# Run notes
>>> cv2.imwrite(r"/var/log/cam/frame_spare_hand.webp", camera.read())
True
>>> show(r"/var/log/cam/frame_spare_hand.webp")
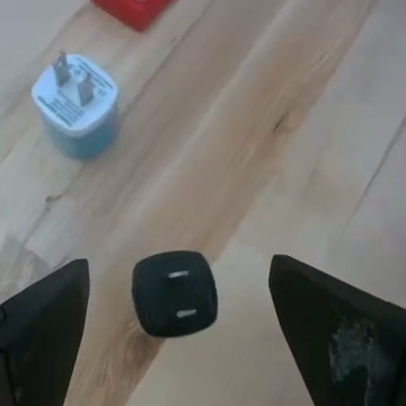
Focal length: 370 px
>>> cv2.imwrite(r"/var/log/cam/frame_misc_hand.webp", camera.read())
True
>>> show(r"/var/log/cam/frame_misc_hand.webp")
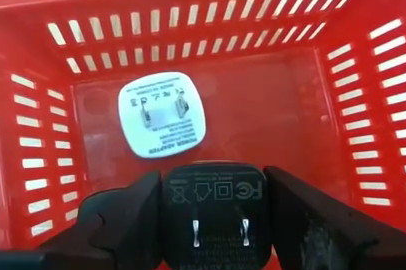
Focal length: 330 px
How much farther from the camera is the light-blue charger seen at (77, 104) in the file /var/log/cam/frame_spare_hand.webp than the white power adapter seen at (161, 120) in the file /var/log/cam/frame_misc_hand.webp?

1.1 inches.

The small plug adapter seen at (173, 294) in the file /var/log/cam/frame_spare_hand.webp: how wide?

About 1.2 inches.

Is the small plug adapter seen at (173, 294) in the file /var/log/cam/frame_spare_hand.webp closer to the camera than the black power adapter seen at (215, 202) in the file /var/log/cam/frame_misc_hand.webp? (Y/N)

N.

